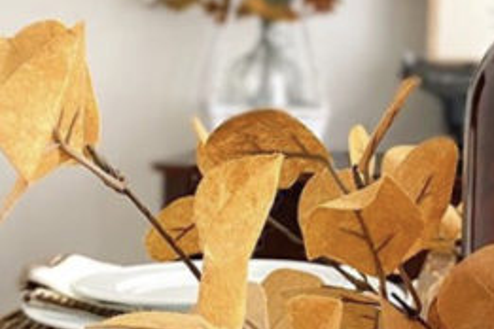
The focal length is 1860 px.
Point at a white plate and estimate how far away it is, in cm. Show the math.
Pixel: (175, 282)
Edge pixels: (76, 292), (335, 271)
Span in pixels = √((335 − 76)² + (292 − 271)²) = 260 px
Real span ≈ 19.8 cm
Distance from the camera = focal length × real span ÷ span in pixels = 1860 × 19.8 ÷ 260 = 141.6 cm
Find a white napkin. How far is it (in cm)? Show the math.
Pixel: (67, 273)
Edge pixels: (27, 280), (116, 265)
Span in pixels = √((116 − 27)² + (280 − 265)²) = 90 px
Real span ≈ 6.9 cm
Distance from the camera = focal length × real span ÷ span in pixels = 1860 × 6.9 ÷ 90 = 142.6 cm
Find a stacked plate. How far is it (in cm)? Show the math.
Pixel: (123, 290)
Edge pixels: (21, 301), (335, 275)
Span in pixels = √((335 − 21)² + (301 − 275)²) = 315 px
Real span ≈ 23.6 cm
Distance from the camera = focal length × real span ÷ span in pixels = 1860 × 23.6 ÷ 315 = 139.4 cm
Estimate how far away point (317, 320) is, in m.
0.799
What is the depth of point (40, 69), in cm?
77.1
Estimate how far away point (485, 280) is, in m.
0.856
